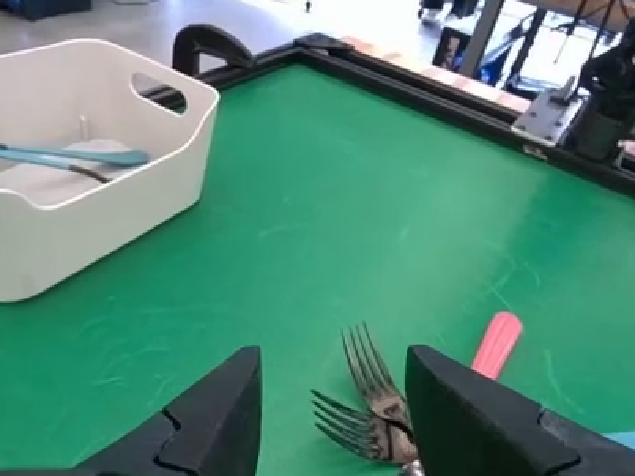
If this photo were printed on thin paper and viewed from the printed side, on which side would the pink handle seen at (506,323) be: right or left?

Right.

Gripper's leading side when heading for the pink handle, camera view: right or left?

Right.

Say someone nudges the white bin seen at (11,223) straight toward the middle of the picture. Would it slide right or left?

Right.

